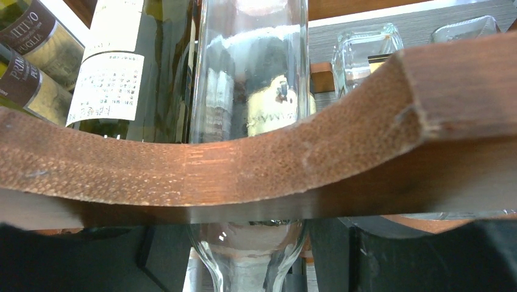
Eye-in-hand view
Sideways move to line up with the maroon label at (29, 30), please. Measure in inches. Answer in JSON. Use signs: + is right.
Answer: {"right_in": -8.5}
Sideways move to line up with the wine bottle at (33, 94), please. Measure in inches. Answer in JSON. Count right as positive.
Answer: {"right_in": -7.8}
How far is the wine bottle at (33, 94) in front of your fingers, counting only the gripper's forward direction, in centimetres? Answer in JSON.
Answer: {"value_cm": 10.8}
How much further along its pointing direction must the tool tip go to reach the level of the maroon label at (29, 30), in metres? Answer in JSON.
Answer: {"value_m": 0.171}
